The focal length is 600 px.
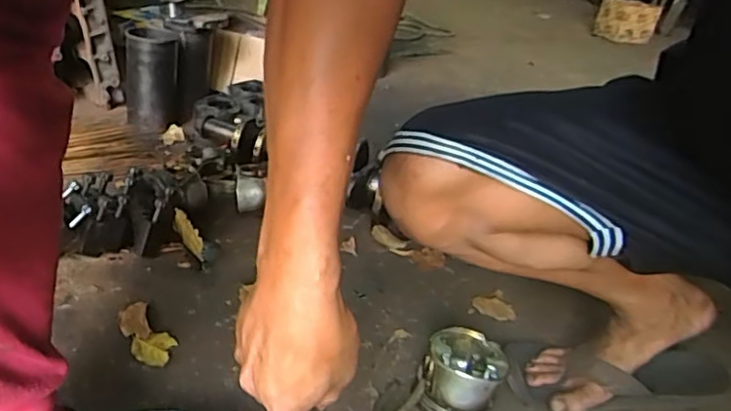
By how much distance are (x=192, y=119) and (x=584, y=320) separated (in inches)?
34.96

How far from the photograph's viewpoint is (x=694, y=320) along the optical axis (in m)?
0.801

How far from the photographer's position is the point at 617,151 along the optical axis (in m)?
0.620

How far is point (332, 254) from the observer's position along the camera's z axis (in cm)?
34.3

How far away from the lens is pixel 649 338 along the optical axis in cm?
78.9

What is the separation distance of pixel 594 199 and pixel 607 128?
9.3 centimetres

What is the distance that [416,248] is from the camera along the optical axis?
1.084m

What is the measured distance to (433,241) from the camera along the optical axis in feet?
2.005

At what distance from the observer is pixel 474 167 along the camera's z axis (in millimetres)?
556

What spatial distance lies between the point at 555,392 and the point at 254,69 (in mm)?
1134

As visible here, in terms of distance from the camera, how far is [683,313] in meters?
0.797

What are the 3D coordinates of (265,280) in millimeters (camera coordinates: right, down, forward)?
(-62, 46, 359)

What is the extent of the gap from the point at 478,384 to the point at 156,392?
357 millimetres

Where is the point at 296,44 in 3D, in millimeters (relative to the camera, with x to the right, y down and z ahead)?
(-42, -88, 350)

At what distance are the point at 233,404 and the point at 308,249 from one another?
15.39 inches

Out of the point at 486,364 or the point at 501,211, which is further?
the point at 486,364

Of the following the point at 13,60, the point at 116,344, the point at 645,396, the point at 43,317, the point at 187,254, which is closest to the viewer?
the point at 13,60

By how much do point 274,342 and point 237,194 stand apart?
0.694 metres

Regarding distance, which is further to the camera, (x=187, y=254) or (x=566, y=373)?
(x=187, y=254)

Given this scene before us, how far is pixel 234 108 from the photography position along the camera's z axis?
4.438 ft

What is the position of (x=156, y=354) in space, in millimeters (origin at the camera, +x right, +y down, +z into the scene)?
(-256, 182, 689)

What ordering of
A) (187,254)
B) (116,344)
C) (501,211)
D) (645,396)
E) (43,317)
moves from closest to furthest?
1. (43,317)
2. (501,211)
3. (116,344)
4. (645,396)
5. (187,254)

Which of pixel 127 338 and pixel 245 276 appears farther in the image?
pixel 245 276
